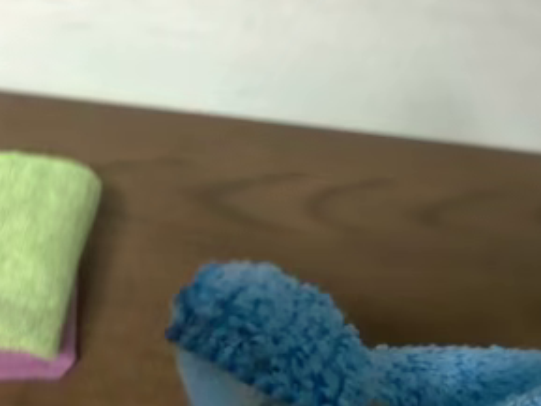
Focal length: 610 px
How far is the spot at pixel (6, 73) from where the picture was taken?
~56.5 cm
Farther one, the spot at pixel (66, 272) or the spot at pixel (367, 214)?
The spot at pixel (367, 214)
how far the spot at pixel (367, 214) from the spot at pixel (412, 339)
~12.4 cm
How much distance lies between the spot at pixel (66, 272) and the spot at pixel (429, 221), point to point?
~31.4 cm
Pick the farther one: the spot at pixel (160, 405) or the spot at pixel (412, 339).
The spot at pixel (412, 339)
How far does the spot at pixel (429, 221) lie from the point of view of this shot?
~53.9 cm
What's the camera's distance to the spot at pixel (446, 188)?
~57.4 cm
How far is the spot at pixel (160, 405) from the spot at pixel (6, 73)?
~34.0 cm
